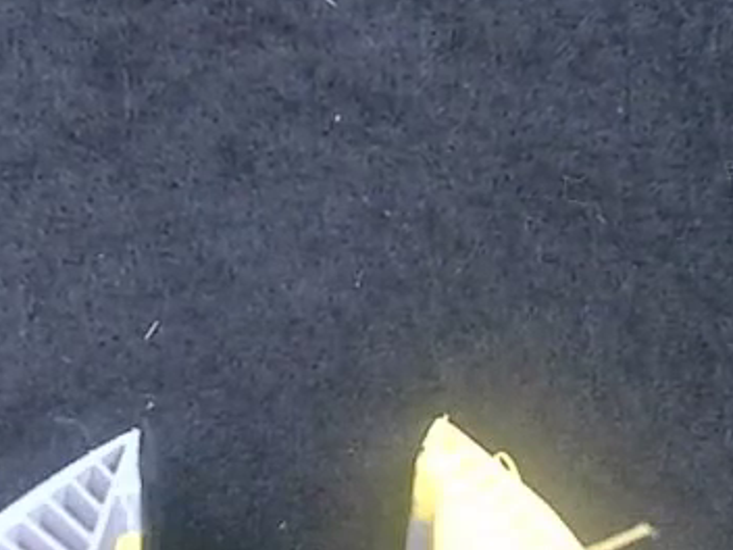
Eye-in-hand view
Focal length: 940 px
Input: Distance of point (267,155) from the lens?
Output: Approx. 15.6 cm.
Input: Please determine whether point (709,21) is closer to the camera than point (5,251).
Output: Nope.
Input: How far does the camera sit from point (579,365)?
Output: Approx. 17.9 cm.
